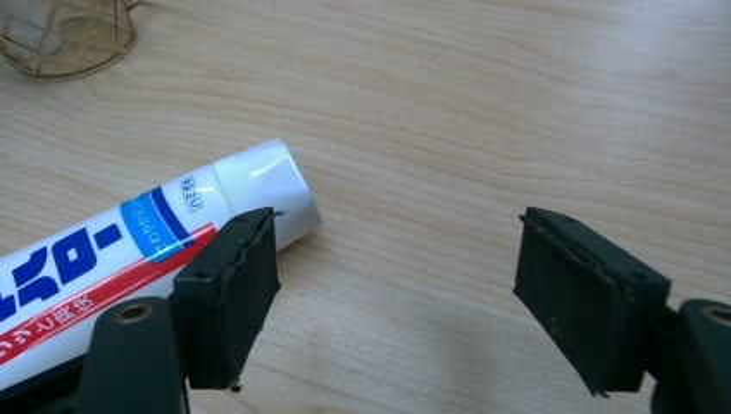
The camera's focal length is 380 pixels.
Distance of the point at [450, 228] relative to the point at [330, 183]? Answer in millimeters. Looks like 56 mm.
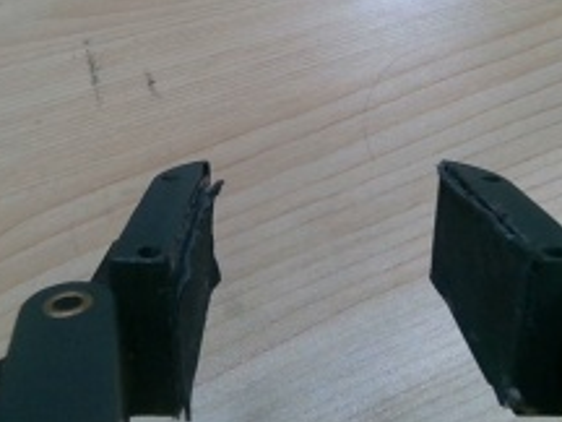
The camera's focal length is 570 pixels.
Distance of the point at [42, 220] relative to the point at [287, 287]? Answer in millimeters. Looks like 85 mm.
